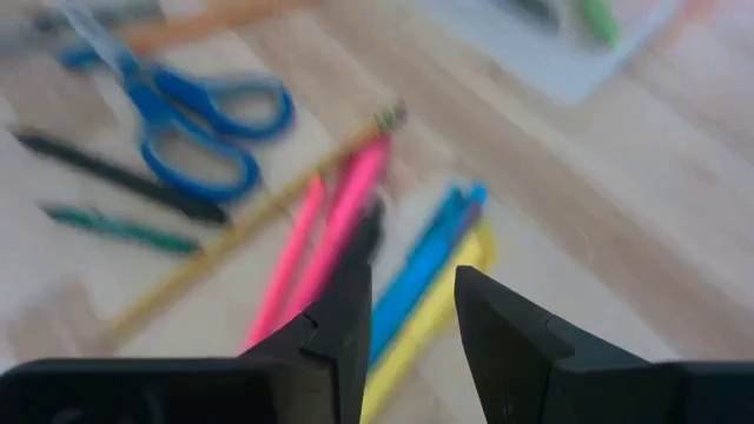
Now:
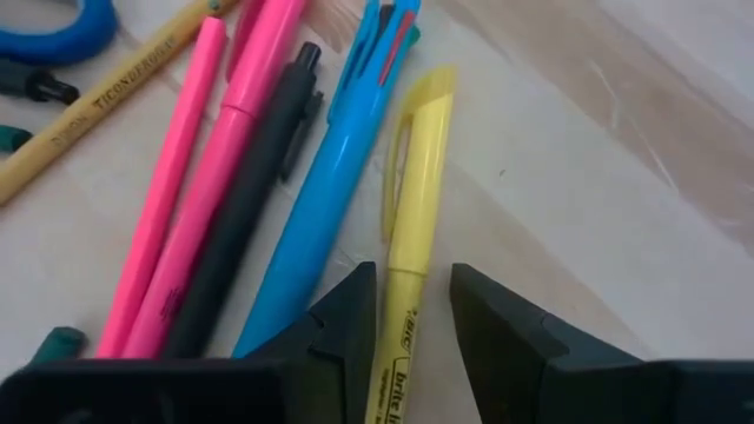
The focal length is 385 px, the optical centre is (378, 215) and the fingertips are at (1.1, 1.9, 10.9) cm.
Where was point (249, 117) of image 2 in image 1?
[339, 246]
